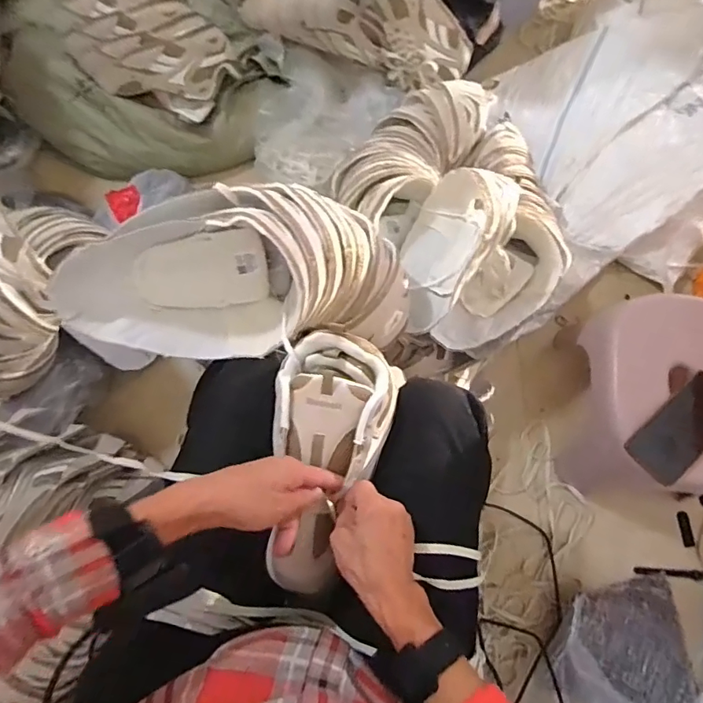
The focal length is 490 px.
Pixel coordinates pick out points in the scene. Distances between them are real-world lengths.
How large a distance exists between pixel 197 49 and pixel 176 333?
2.193 ft

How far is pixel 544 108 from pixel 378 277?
61.5 centimetres

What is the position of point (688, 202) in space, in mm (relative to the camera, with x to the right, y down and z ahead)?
(594, -261, 854)

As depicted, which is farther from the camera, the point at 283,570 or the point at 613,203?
the point at 613,203

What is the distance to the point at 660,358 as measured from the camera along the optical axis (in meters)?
0.676

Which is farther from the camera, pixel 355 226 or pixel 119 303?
pixel 355 226

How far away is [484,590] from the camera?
0.786 m

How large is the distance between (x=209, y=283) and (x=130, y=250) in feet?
0.270

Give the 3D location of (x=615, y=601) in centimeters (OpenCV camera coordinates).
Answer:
(40.0, 38.0, 70.7)

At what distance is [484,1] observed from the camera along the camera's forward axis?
3.202ft

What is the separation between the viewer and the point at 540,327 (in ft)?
2.965

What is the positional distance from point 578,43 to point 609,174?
0.296 metres

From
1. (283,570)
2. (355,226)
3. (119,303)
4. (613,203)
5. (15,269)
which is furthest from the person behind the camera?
(613,203)

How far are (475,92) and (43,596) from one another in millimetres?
882

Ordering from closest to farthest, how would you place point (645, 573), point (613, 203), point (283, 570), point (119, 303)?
1. point (283, 570)
2. point (119, 303)
3. point (645, 573)
4. point (613, 203)

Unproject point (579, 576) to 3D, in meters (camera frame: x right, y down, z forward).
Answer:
(0.382, 0.377, 0.788)

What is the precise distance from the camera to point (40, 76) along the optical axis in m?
1.086

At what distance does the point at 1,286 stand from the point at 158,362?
32.5 cm

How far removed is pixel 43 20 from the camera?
3.383 feet

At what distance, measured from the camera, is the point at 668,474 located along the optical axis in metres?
0.617

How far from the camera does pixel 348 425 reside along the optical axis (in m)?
0.467

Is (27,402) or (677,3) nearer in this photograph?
(27,402)

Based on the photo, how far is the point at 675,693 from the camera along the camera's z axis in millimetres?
689
